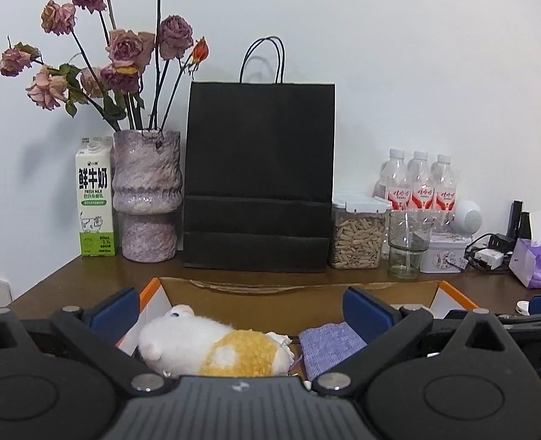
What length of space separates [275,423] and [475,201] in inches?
31.58

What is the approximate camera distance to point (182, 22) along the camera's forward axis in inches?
16.25

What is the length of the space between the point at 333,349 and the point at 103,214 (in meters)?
0.48

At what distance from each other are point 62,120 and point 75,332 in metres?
0.71

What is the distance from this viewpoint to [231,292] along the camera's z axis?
0.33 meters

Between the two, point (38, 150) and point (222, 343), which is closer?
point (222, 343)

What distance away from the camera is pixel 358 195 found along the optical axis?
639 millimetres

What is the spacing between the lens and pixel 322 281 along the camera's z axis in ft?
1.71

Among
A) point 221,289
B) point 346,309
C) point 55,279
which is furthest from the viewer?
point 55,279

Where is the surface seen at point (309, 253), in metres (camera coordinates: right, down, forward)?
(0.067, 0.059, 0.549)

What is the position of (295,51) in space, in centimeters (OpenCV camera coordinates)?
(5.7, -34.3, 58.7)

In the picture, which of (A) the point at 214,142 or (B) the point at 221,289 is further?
(A) the point at 214,142

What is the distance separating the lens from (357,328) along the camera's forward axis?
5.02 inches

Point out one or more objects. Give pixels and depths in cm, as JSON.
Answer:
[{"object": "black paper bag", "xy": [260, 177], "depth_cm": 53.0}, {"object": "milk carton", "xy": [95, 202], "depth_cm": 53.8}, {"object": "snack jar", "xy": [358, 234], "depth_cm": 55.8}]

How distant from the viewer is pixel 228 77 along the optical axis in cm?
59.4

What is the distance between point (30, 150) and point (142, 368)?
797mm

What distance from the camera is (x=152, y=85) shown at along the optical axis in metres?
0.52

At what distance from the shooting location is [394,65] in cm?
59.8
